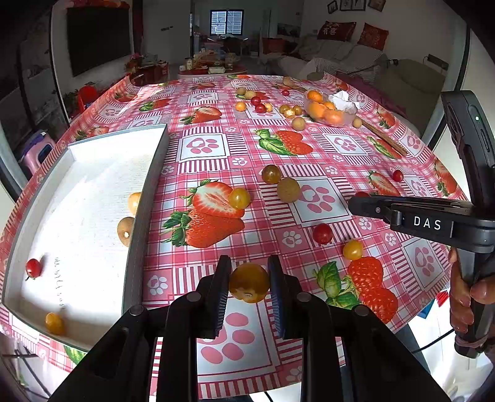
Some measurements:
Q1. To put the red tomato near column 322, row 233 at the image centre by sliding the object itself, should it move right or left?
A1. left

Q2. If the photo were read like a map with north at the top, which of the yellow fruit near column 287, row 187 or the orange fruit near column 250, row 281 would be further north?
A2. the yellow fruit

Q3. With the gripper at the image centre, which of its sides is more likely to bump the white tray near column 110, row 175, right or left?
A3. left

